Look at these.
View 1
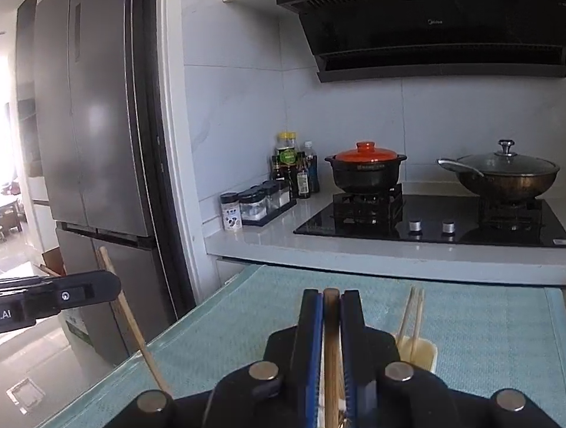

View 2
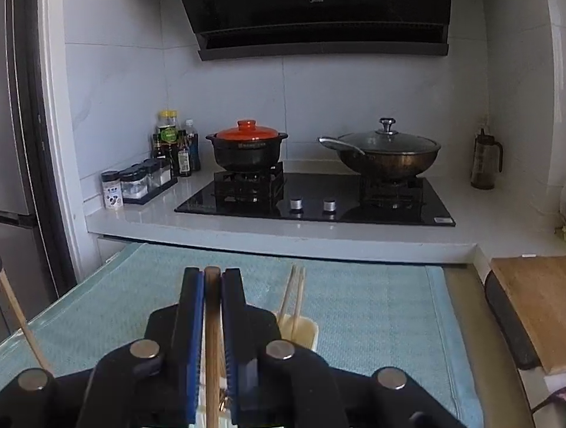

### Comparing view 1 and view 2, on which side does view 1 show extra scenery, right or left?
Left

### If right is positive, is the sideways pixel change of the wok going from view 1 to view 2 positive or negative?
Negative

